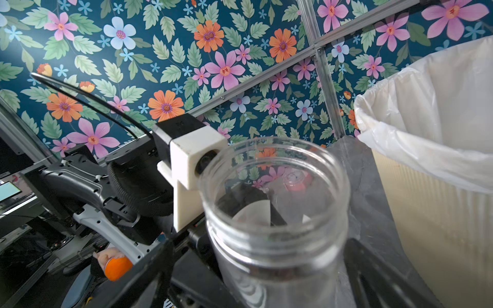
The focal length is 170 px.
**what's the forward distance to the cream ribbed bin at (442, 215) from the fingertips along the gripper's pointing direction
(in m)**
That'd be 0.065 metres.

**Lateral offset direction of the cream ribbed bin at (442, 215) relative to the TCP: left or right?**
Looks like right.

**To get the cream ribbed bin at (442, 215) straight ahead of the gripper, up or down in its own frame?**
It's down.

